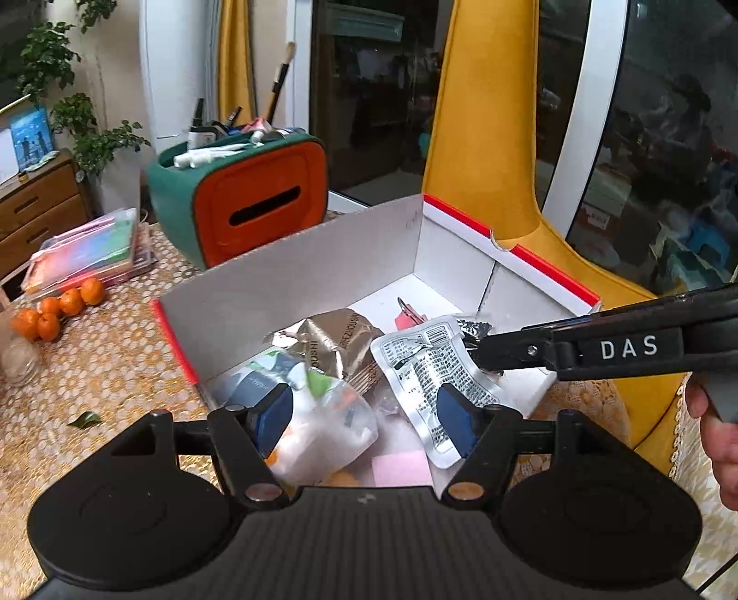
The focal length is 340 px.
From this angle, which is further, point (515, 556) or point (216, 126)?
point (216, 126)

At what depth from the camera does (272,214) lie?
1.232ft

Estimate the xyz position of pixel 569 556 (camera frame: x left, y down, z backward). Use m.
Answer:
(-0.032, 0.040, -0.037)

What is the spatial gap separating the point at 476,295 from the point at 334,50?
1.52m

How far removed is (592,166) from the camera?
2.337 feet

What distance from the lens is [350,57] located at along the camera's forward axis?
1.38 metres

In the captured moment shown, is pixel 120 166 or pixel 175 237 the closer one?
pixel 175 237

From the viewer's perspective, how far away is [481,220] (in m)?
0.46

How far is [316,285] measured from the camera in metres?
0.32

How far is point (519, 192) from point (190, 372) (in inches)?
18.01

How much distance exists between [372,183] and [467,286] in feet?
5.11

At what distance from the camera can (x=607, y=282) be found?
516mm

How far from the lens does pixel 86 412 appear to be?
238 millimetres

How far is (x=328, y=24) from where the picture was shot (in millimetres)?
1162

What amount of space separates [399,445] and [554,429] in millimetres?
191

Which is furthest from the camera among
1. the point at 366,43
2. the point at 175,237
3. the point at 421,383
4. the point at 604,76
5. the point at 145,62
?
the point at 366,43

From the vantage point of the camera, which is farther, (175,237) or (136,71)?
(136,71)

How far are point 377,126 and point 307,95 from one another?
660 millimetres

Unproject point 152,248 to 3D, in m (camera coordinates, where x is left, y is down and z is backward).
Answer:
(0.311, -0.086, -0.432)

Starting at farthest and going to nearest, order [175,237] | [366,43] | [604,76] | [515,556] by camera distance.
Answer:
[366,43] > [604,76] > [175,237] > [515,556]

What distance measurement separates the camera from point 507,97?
1.183 ft

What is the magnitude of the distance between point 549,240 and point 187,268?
528 mm

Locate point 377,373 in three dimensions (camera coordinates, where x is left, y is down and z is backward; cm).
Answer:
(-1.0, 5.1, -26.7)
